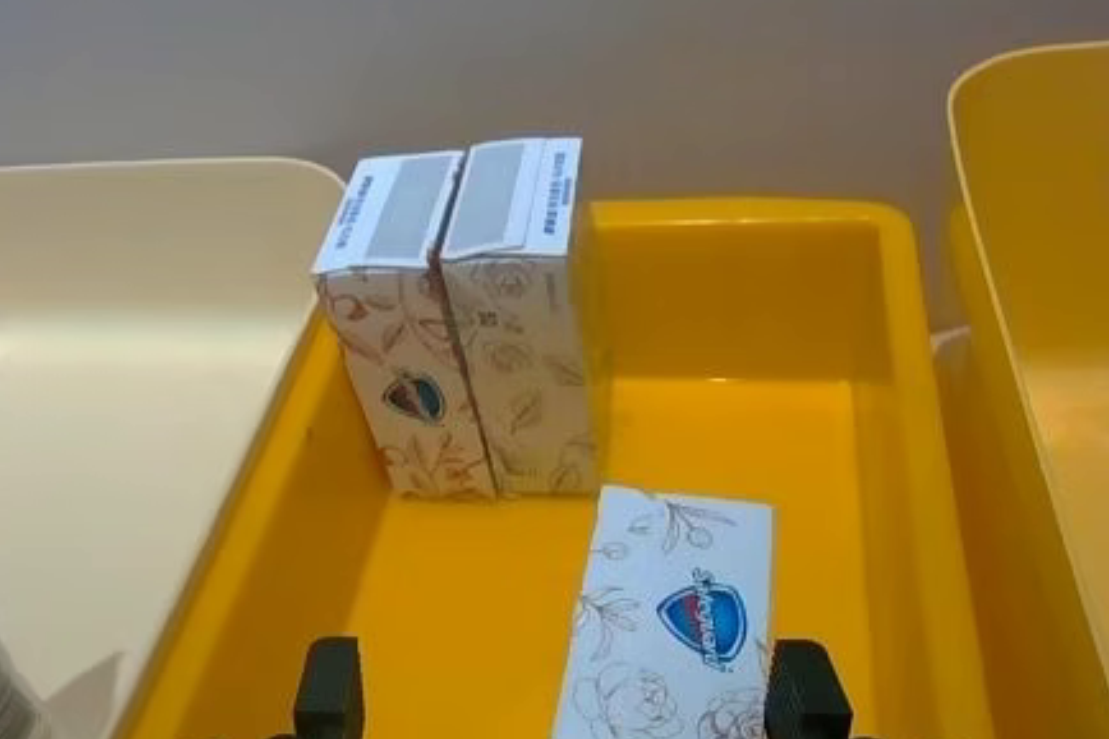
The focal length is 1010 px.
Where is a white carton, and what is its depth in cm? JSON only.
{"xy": [379, 287], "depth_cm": 27.9}
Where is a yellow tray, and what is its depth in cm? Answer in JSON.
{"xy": [765, 320], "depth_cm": 34.5}
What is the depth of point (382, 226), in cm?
28.8
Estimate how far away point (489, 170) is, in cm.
29.6
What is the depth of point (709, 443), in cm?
35.0
